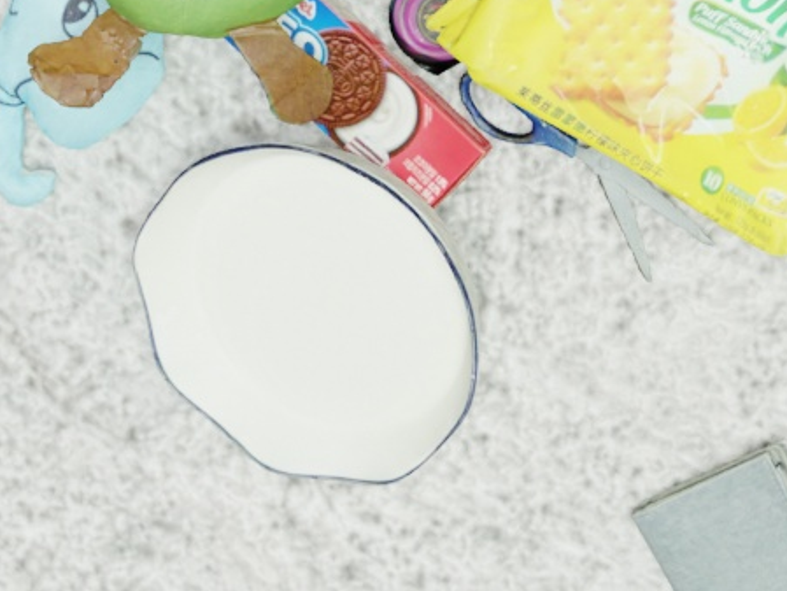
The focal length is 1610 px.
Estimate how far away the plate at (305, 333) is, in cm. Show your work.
Endpoints: (144, 309), (475, 309)
Physical size: about 18.2 cm
Size in pixels = 475 - 144 = 331 px
Depth = focal length * physical size / size in pixels = 1610 * 18.2 / 331 = 88.5 cm
